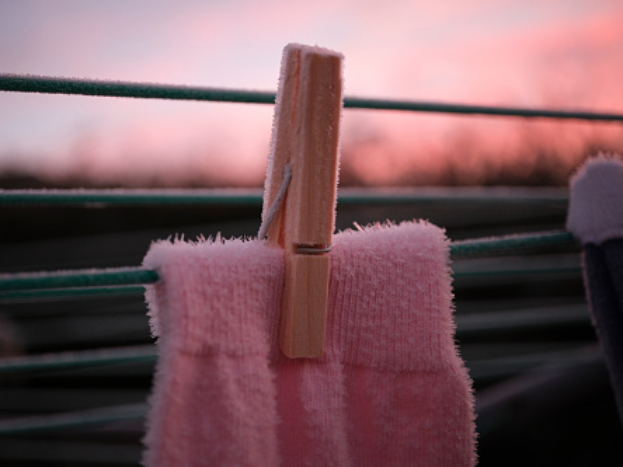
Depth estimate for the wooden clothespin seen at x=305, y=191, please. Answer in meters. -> 0.178 m or so.
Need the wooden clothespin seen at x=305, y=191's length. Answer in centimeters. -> Estimated 7.1 cm.
